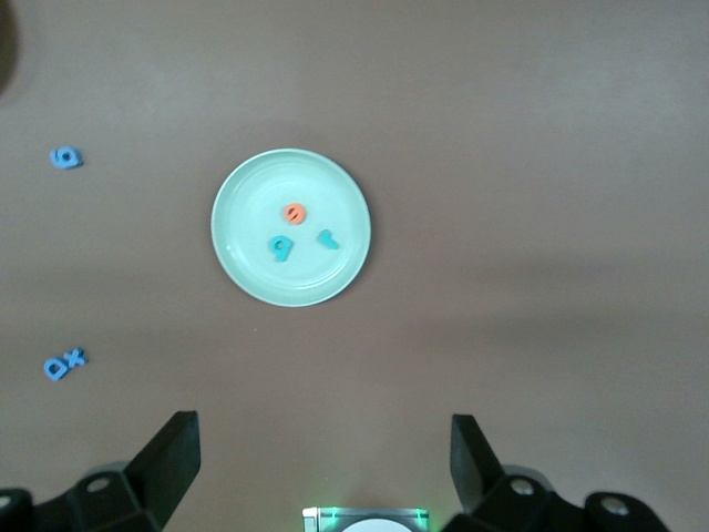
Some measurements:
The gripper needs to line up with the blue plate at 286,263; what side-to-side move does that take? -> Seen from the wrist camera, the blue plate at 286,263 is offset from the fingertips by 7.9 cm left.
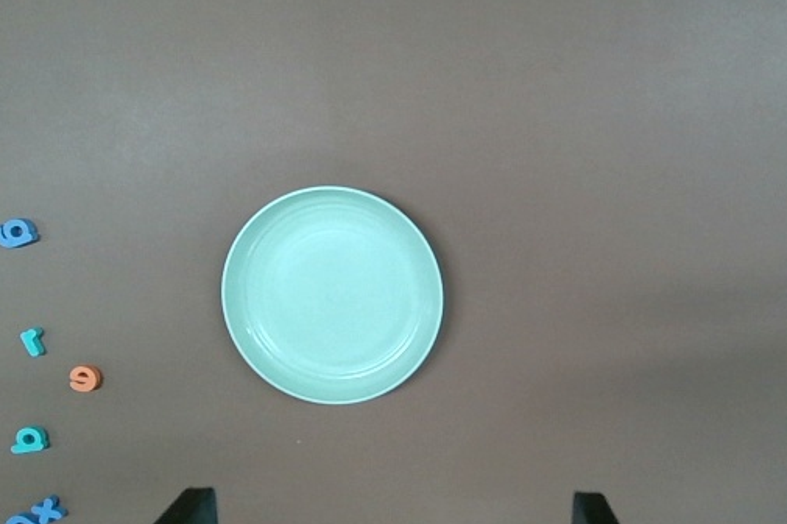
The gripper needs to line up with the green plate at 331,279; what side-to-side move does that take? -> Seen from the wrist camera, the green plate at 331,279 is offset from the fingertips by 8.6 cm left.
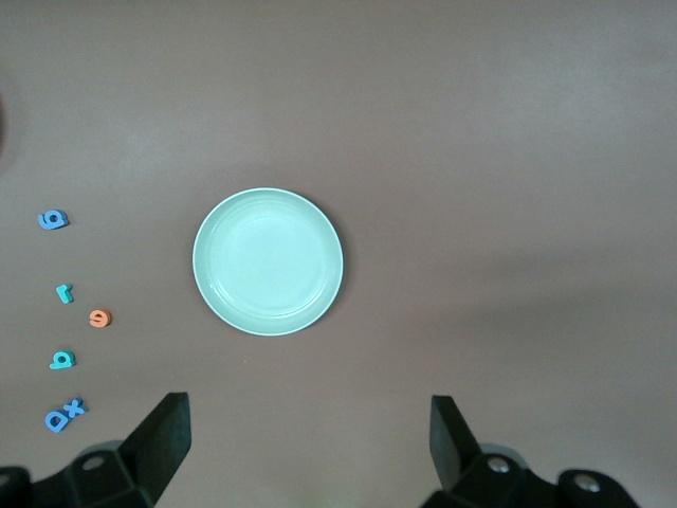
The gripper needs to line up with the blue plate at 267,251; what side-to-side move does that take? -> Seen from the wrist camera, the blue plate at 267,251 is offset from the fingertips by 8.6 cm left.
